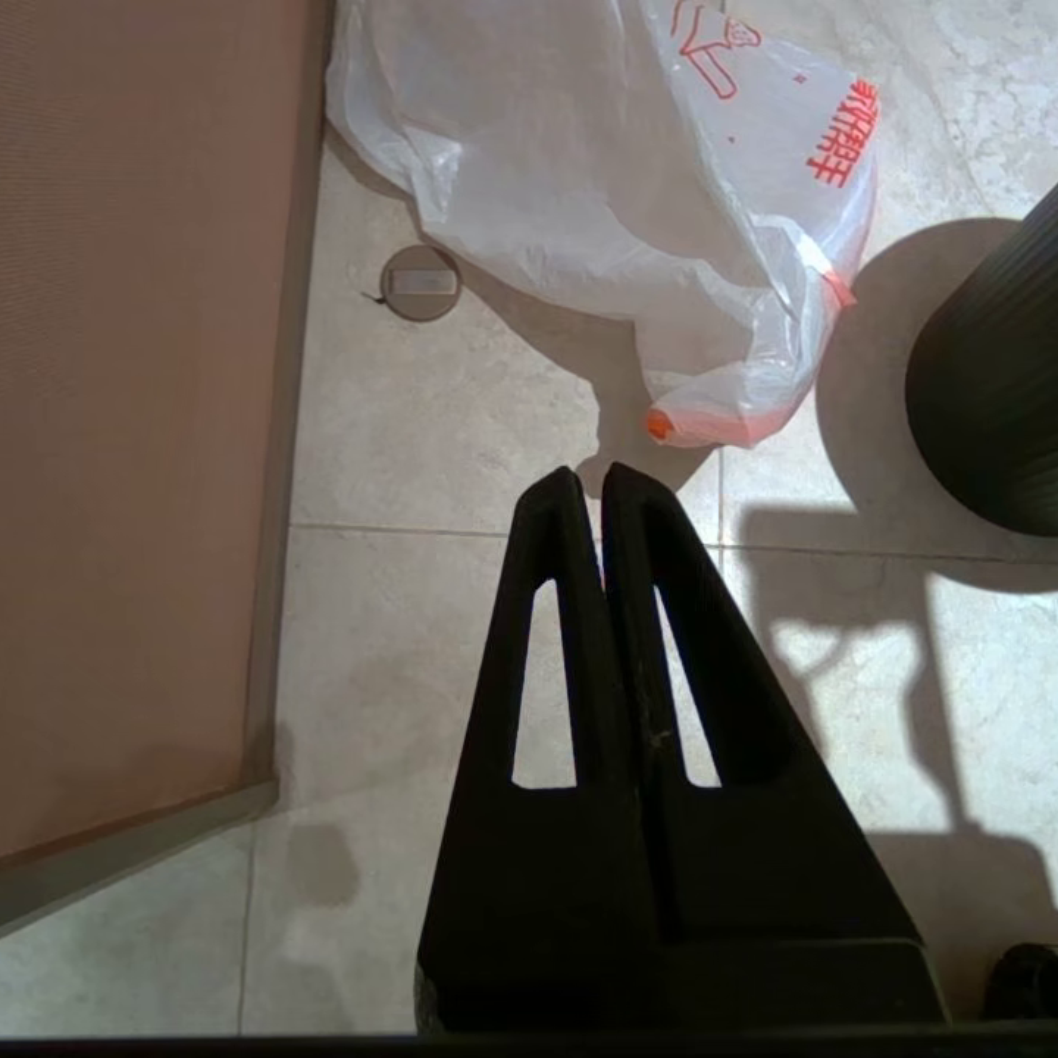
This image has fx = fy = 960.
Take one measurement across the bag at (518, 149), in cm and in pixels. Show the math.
Physical span ≈ 39.4 cm
Endpoints: (330, 66), (850, 298)
Span in the image = √((850 - 330)² + (298 - 66)²) = 569 px
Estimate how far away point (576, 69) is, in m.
0.559
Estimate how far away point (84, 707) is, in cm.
36.7
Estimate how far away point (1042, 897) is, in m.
0.621
